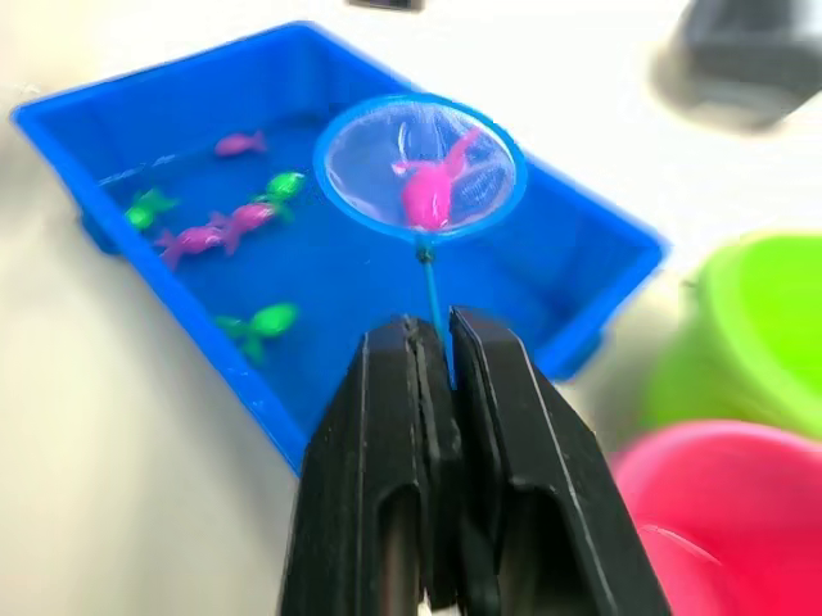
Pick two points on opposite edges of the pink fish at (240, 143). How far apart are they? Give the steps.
Real size ≈ 3.5 cm
Opposite edges: (214, 147), (264, 141)
Apparent size = √((264 - 214)² + (147 - 141)²) = 50 px
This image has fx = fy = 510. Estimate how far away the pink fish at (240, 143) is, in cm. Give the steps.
Depth = focal length × real size / apparent size = 510 × 3.5 / 50 = 35.7 cm
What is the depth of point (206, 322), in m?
0.208
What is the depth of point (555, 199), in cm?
26.5
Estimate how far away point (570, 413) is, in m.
0.064
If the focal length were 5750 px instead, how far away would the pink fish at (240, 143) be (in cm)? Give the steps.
Depth = focal length × real size / apparent size = 5750 × 3.5 / 50 = 402.5 cm
